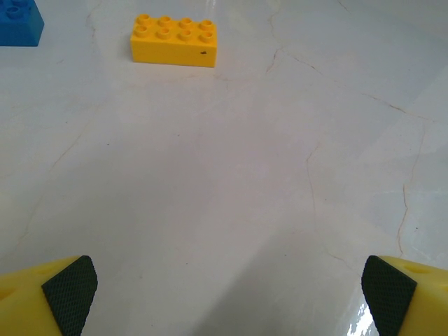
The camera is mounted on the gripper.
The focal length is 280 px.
what move, relative to the hand itself, reaches the blue brick at (x=17, y=22)
[cm] Answer: The gripper-frame move from the fingertips to the blue brick at (x=17, y=22) is 14.8 cm to the left, 8.1 cm up and 14.7 cm forward.
